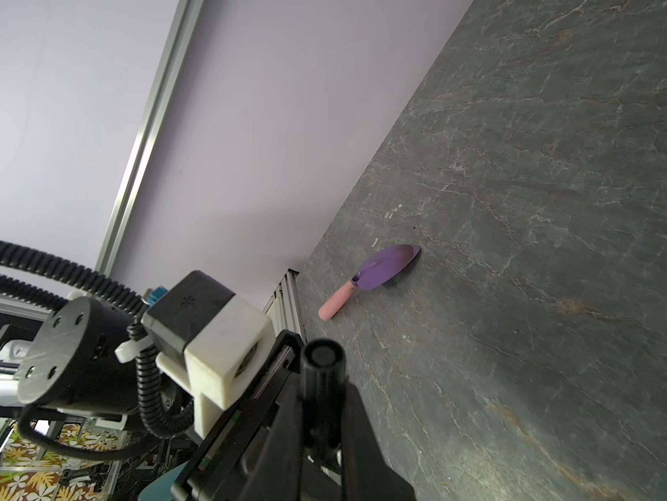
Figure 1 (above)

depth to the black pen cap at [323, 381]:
7.7 centimetres
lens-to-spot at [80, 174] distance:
48.4 centimetres
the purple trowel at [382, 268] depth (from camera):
40.3 centimetres
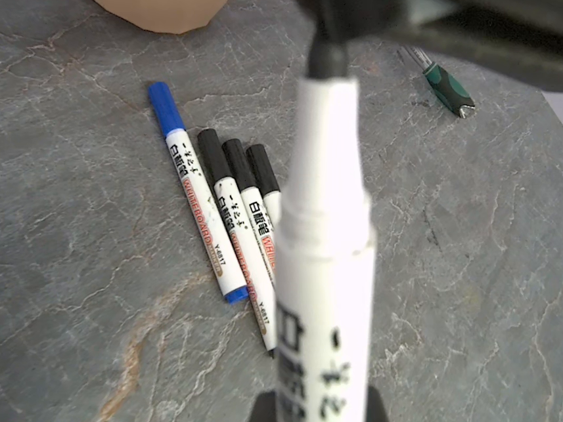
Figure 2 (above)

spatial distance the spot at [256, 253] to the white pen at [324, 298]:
21.4 centimetres
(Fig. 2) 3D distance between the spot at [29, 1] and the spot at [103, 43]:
4.7 centimetres
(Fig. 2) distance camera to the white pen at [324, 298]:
5.6 centimetres
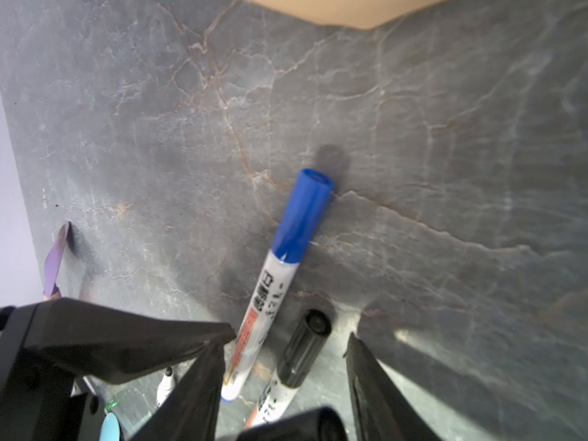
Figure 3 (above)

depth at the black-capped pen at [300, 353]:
10.3 centimetres
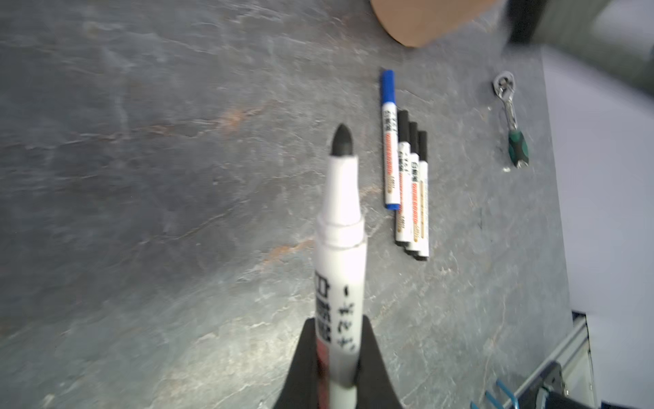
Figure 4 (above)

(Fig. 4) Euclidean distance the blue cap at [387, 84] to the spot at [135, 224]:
24.2 centimetres
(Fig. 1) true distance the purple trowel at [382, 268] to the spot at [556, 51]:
30.4 centimetres
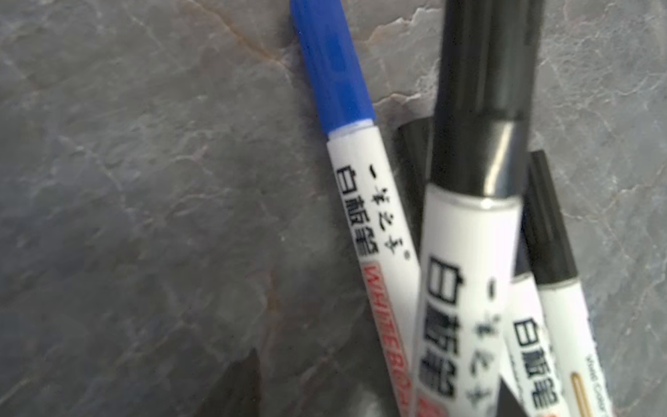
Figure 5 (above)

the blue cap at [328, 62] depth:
10.7 centimetres
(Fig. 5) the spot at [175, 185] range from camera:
10.5 centimetres
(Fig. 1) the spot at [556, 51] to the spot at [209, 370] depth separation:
21.6 centimetres
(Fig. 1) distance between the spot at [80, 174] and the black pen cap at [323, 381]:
63.5 centimetres
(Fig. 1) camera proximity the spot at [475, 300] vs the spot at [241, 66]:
the spot at [475, 300]
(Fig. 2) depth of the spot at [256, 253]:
26.9 centimetres
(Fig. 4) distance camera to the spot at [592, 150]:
50.1 centimetres
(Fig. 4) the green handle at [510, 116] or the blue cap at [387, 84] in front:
the blue cap
